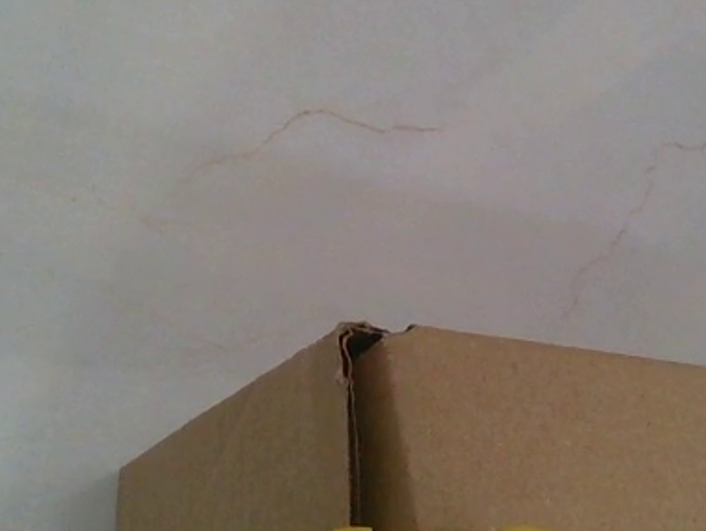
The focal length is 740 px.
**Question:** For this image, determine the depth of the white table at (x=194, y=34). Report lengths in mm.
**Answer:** 305

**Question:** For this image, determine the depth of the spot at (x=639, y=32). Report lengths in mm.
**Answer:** 466

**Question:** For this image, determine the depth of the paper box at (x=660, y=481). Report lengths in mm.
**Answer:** 117

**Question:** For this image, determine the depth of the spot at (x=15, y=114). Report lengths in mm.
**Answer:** 260

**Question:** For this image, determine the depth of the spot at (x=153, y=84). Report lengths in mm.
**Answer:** 288

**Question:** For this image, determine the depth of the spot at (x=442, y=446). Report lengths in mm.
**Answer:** 101

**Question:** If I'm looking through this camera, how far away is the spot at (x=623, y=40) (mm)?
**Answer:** 454

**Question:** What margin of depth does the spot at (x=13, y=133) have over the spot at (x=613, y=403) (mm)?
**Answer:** 136

